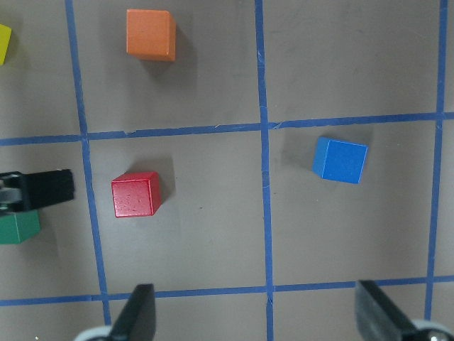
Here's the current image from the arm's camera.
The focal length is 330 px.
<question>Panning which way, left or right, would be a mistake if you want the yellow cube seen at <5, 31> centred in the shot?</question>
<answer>Right.</answer>
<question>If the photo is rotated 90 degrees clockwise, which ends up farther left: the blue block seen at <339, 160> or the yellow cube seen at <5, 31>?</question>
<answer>The blue block.</answer>
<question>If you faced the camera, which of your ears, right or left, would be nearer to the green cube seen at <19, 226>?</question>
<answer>Right.</answer>
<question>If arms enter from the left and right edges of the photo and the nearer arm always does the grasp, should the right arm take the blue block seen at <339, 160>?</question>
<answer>Yes.</answer>
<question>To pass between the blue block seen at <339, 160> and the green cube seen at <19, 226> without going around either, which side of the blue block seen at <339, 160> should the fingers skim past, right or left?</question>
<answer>Left.</answer>
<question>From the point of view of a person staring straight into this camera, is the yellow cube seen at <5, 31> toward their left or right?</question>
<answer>Right.</answer>
